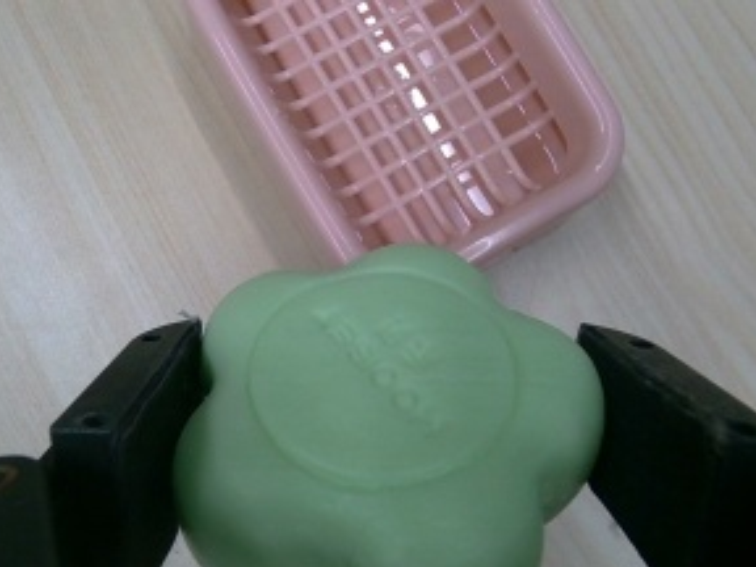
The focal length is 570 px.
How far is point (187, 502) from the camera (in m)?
0.075
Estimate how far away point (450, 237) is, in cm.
16.3
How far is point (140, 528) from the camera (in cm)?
6.9
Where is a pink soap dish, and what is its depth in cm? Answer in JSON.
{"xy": [429, 103], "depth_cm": 16.9}
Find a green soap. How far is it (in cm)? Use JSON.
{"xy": [389, 439], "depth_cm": 7.0}
